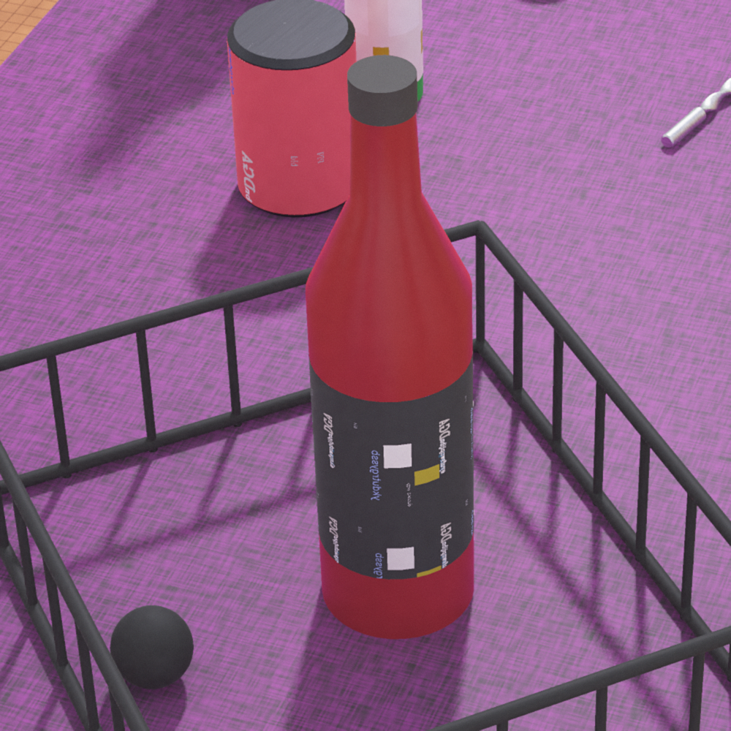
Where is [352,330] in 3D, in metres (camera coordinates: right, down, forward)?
(-0.006, -0.016, 1.188)

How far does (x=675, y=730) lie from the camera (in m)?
1.25

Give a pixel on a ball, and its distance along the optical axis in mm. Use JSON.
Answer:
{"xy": [152, 647], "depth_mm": 1255}

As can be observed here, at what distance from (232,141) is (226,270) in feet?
0.43

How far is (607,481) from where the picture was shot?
1388 mm

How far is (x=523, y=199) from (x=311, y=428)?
23.9 cm

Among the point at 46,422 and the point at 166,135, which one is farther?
the point at 166,135

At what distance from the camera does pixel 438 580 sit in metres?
1.28

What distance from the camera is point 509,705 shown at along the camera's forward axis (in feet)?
3.75

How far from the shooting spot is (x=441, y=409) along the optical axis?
1220 mm

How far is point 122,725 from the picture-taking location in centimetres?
118.7

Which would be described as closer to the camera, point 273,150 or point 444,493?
point 444,493

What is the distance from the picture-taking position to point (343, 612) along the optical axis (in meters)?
1.31

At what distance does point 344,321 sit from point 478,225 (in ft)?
0.80

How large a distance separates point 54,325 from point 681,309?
35.3 cm

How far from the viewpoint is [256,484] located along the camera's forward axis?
139.4 cm

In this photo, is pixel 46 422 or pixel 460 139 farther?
pixel 460 139

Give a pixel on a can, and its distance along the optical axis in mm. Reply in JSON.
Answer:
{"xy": [292, 106], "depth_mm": 1525}

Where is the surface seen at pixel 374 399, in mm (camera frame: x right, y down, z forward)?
(4, 15, 1208)
